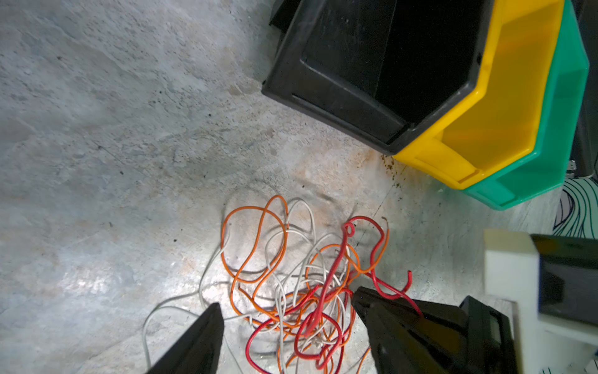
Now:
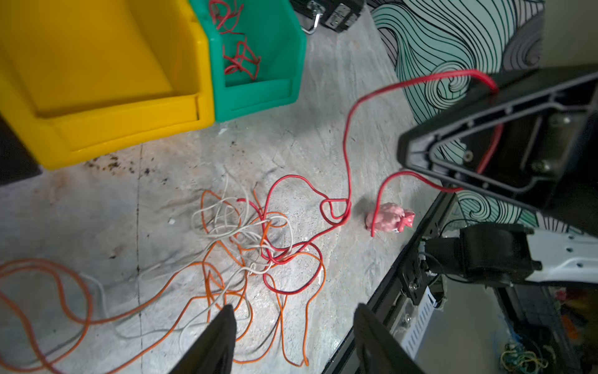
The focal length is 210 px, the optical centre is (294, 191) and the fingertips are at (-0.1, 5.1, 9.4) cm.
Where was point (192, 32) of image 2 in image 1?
[529, 141]
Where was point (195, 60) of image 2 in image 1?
[508, 154]
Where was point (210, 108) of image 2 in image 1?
[472, 182]
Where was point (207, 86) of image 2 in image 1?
[491, 171]
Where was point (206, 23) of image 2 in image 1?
[538, 140]
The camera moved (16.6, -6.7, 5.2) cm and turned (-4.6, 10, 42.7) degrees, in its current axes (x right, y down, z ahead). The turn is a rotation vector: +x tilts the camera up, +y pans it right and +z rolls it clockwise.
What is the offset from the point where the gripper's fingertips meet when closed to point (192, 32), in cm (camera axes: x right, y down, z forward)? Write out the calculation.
Same point in image 1: (529, 141)
Lens distortion: small
Without the rotation = (529, 141) rotated by (4.6, -10, -42.7) degrees = (383, 9)
Parallax in x = 383 - 192 = 191 px
Pixels from centre = 383 - 294 = 89 px
Depth = (focal length * move right - pixels from centre * move ahead) / parallax = (210 * 16.6 - 89 * 5.2) / 191 = (3486 - 462.8) / 191 = 3023.2 / 191 = 15.8 cm
Right of the camera: about -7.8 cm
Down from the camera: about -11.2 cm
From the fingertips = (right, down, depth) - fingertips = (-7.8, -11.2, 15.8) - (-0.1, 5.1, 9.4) = (-7.7, -16.3, 6.4) cm
Would closing now pinch that exact spot? no
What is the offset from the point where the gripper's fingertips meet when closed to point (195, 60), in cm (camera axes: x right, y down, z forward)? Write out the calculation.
Same point in image 1: (508, 154)
Lens distortion: small
Without the rotation = (508, 154) rotated by (4.6, -10, -42.7) degrees = (377, 31)
Parallax in x = 377 - 195 = 182 px
Pixels from centre = 377 - 294 = 83 px
Depth = (focal length * move right - pixels from centre * move ahead) / parallax = (210 * 16.6 - 83 * 5.2) / 182 = (3486 - 431.6) / 182 = 3054.4 / 182 = 16.8 cm
Right of the camera: about -8.0 cm
Down from the camera: about -9.8 cm
From the fingertips = (right, down, depth) - fingertips = (-8.0, -9.8, 16.8) - (-0.1, 5.1, 9.4) = (-7.9, -14.9, 7.4) cm
Would closing now pinch that exact spot? no
